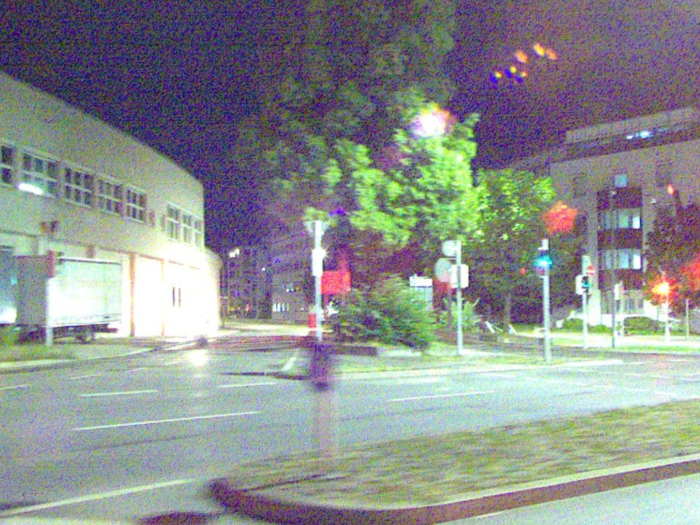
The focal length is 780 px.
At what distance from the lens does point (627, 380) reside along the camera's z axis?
58.2ft

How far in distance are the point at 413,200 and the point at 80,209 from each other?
20.0m

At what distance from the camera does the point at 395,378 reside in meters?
16.7

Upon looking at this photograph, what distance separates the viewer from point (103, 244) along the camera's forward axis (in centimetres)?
4264

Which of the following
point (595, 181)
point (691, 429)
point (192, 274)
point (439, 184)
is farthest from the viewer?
point (595, 181)

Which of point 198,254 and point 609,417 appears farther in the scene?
point 198,254

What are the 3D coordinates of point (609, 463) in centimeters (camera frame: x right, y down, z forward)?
(219, 168, 713)

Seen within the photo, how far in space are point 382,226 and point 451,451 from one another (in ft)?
63.7

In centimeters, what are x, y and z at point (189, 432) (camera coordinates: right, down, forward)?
(-185, 188, 872)

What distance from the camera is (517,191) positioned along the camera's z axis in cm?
4474

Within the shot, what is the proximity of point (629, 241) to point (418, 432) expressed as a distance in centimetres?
7134

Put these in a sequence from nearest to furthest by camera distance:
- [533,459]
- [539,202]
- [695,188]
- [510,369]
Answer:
[533,459]
[510,369]
[539,202]
[695,188]

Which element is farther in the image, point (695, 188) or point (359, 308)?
point (695, 188)

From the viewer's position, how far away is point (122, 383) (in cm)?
1399

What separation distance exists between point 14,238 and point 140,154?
1494cm

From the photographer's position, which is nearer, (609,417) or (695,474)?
(695,474)

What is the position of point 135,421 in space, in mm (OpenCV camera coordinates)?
(-2639, 1890, 9216)

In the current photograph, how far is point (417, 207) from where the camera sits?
2757 centimetres

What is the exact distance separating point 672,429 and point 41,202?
32262mm

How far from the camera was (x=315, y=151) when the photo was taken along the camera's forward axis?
29.0 meters

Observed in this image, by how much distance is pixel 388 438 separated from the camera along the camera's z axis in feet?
25.8

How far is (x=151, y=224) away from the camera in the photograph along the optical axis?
4948 centimetres

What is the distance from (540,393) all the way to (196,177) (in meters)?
51.0
